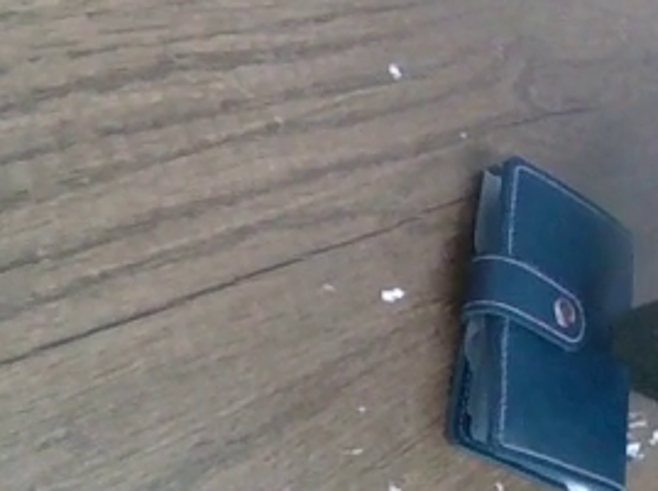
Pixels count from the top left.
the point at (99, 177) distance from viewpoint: 0.242 meters
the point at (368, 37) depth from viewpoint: 0.319 meters
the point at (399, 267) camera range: 0.302 meters
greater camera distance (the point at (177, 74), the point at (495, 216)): the point at (495, 216)
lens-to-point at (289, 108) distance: 0.289 meters
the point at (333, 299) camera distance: 0.281 meters
